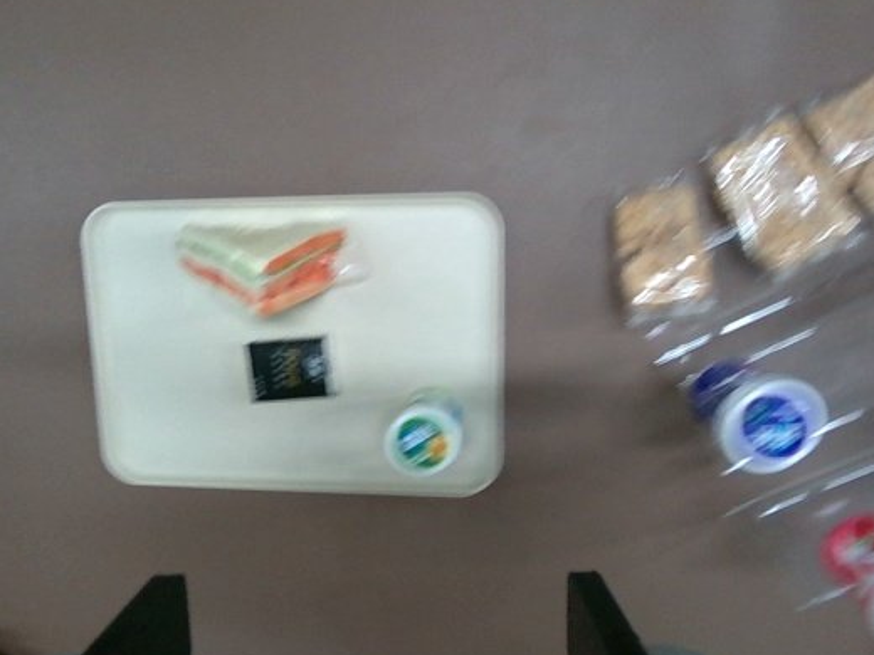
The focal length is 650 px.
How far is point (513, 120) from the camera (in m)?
0.54
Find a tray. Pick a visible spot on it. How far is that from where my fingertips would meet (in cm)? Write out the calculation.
Where the fingertips would meet: at (383, 579), depth ≈ 15.5 cm
Tray: at (150, 408), depth ≈ 62.0 cm
Ahead = object depth − fingertip depth = 62.0 − 15.5 = 46.5 cm
Right of the fingertips ≈ -25.3 cm
Down from the fingertips ≈ -0.3 cm
Total distance = √(ahead² + right² + down²) = √(46.5² + (-25.3)² + (-0.3)²) = 52.9 cm
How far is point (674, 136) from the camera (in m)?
0.53
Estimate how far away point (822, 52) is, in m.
0.51
